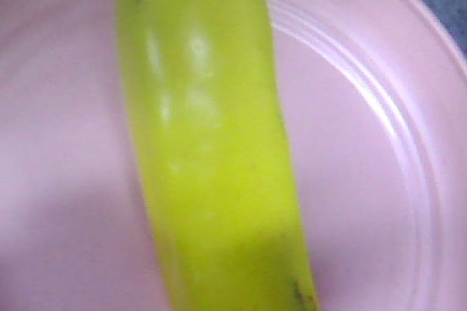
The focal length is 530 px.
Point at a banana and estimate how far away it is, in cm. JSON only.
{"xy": [195, 52], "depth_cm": 11.3}
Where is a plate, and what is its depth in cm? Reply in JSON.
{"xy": [2, 223], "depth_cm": 14.9}
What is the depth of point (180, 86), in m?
0.11
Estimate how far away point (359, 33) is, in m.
0.17
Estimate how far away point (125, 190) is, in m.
0.16
